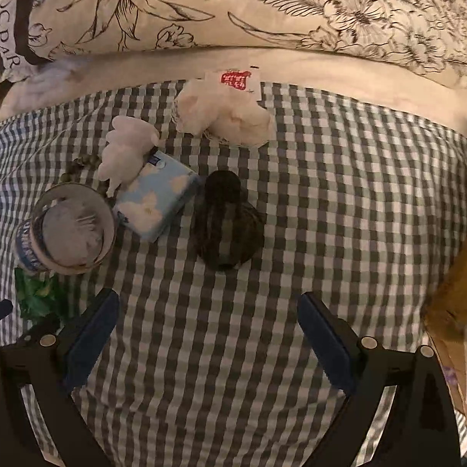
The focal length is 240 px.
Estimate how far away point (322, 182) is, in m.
0.177
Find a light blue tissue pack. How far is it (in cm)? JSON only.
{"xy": [148, 203], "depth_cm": 18.1}
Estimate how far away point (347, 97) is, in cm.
18.8
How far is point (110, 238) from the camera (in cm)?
19.1
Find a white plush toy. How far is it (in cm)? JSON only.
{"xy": [133, 137], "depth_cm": 18.3}
